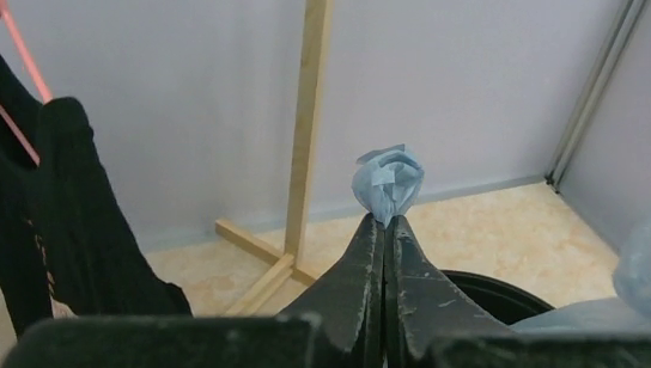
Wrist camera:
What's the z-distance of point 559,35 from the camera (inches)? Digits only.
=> 32.0
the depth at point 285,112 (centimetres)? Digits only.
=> 73.5
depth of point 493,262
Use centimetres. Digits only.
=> 80.5
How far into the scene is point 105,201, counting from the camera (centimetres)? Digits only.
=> 23.8
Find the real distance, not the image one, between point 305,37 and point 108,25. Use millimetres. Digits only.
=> 230
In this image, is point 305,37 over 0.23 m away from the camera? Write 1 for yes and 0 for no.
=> 1
